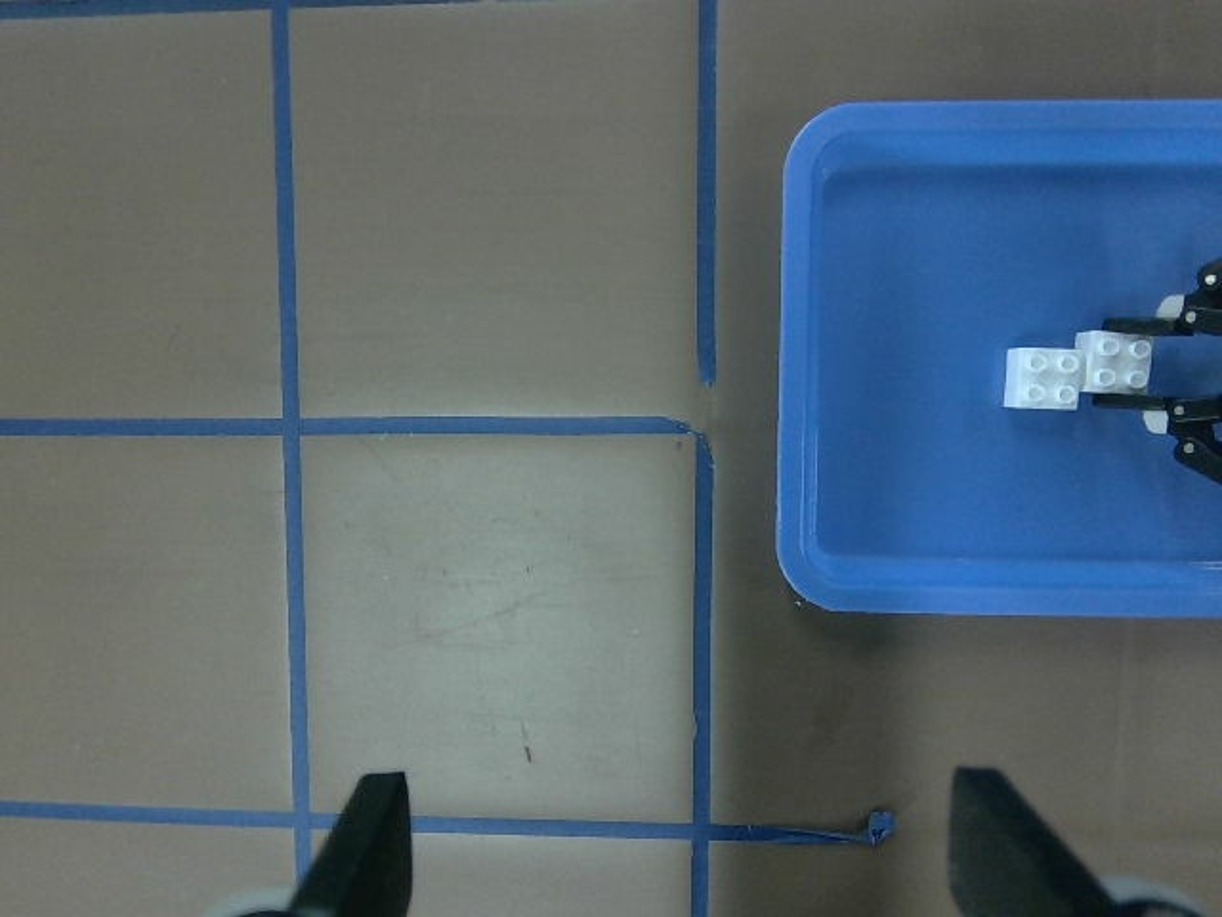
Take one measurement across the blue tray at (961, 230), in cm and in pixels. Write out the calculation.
Actual size ≈ 26.5 cm
Edge pixels: (999, 104), (999, 612)
Apparent size = 612 − 104 = 508 px
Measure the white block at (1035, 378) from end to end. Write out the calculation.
Actual size ≈ 3.9 cm
Edge pixels: (1007, 377), (1082, 380)
Apparent size = √((1082 − 1007)² + (380 − 377)²) = 75 px
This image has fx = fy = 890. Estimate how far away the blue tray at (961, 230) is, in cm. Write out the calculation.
Distance = focal length × actual size / apparent size = 890 × 26.5 / 508 = 46.4 cm
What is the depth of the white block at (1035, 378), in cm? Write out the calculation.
Distance = focal length × actual size / apparent size = 890 × 3.9 / 75 = 46.3 cm
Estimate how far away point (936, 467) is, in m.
0.499
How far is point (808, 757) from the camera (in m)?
0.518
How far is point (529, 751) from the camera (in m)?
0.528
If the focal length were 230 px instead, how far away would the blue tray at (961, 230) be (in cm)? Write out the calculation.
Distance = focal length × actual size / apparent size = 230 × 26.5 / 508 = 12.0 cm
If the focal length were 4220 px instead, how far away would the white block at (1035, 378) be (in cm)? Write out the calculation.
Distance = focal length × actual size / apparent size = 4220 × 3.9 / 75 = 219.4 cm
